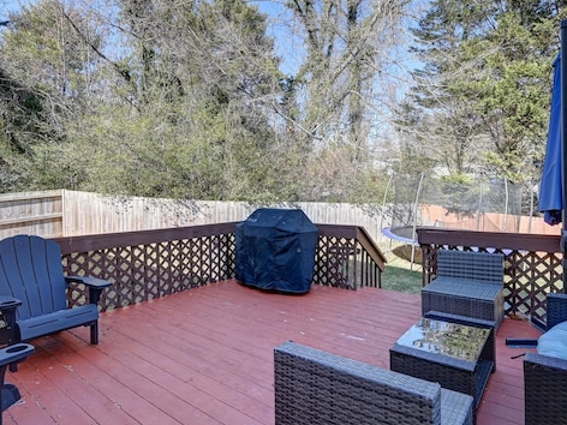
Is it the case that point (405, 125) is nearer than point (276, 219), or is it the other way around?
point (276, 219)

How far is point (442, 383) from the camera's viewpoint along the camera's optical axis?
202 cm

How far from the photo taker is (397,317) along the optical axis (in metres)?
3.87

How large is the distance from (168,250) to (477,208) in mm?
5716

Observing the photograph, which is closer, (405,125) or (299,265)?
(299,265)

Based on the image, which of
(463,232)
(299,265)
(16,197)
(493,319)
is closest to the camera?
(493,319)

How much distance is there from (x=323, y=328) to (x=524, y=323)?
1919 millimetres

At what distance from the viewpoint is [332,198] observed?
10.1 m

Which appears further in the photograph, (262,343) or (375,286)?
(375,286)

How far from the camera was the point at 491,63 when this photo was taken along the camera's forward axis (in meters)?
9.96

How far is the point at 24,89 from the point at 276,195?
266 inches

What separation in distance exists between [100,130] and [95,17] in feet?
10.9

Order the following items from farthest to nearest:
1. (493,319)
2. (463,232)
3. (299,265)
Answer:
1. (299,265)
2. (463,232)
3. (493,319)

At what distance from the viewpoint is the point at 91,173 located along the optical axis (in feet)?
32.3

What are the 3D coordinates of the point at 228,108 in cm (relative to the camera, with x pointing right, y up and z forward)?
(-140, 271, 1019)

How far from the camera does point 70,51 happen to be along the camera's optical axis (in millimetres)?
10446

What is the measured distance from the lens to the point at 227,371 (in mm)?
2847

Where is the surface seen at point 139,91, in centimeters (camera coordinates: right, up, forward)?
(-378, 321, 1051)

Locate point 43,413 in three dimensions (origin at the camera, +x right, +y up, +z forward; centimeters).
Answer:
(-137, -115, 240)

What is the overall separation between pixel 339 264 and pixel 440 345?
2873 mm

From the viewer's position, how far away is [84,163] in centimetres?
1006

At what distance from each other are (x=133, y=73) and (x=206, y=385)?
32.8ft

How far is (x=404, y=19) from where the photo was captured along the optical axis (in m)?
9.21
